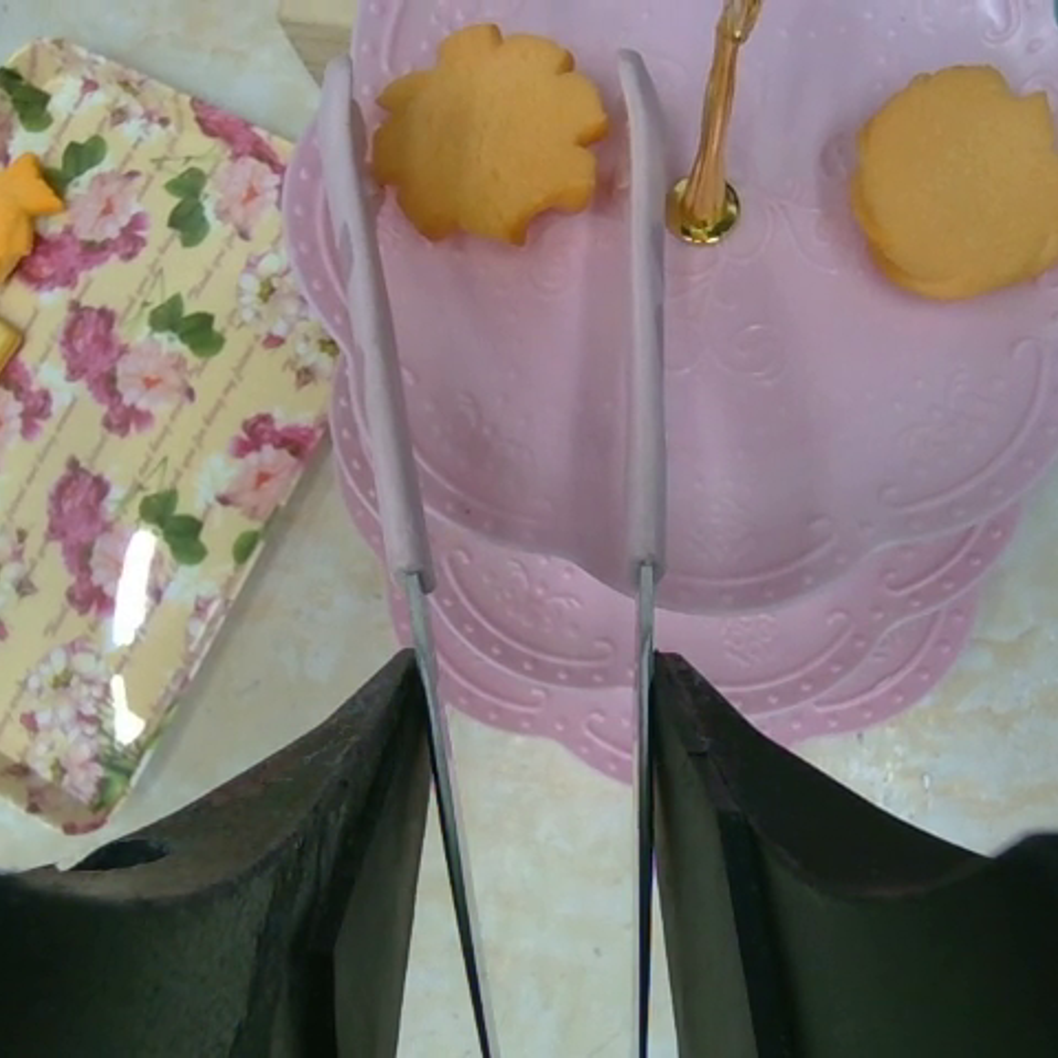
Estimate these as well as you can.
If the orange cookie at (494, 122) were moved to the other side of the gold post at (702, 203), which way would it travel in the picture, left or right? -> right
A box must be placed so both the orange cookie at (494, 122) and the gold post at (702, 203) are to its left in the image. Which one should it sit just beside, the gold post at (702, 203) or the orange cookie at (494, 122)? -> the gold post
